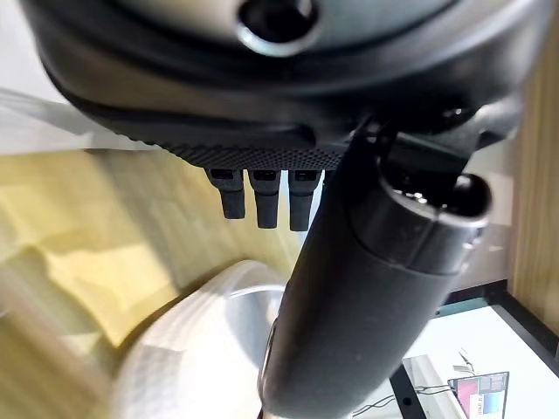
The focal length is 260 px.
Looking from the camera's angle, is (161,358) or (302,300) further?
(161,358)

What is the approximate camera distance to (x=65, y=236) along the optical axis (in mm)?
109

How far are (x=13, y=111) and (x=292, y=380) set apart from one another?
0.13 metres

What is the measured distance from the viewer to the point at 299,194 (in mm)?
160

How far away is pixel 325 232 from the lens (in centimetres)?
6.1

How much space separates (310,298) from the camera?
67 millimetres

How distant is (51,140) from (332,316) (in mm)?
124

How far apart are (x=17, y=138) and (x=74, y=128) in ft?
0.07

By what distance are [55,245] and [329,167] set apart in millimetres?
111

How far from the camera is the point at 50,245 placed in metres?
0.10

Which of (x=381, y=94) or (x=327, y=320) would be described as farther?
(x=327, y=320)

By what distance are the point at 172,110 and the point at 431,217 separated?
5.1 cm

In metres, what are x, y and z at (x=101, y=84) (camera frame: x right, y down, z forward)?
(-0.034, -0.024, 0.047)

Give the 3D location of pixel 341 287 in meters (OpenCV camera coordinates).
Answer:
(0.011, 0.015, 0.060)

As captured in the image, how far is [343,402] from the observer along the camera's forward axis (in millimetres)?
85

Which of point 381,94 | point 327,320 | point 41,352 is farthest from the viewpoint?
point 41,352

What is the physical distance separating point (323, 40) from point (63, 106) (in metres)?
0.12

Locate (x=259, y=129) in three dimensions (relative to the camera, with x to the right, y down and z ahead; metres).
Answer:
(-0.007, -0.018, 0.054)

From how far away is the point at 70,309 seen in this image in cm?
11.1

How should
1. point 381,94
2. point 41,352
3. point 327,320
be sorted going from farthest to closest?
1. point 41,352
2. point 327,320
3. point 381,94

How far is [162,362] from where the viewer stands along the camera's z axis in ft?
0.47

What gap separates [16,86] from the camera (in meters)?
0.09

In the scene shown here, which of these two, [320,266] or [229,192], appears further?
[229,192]
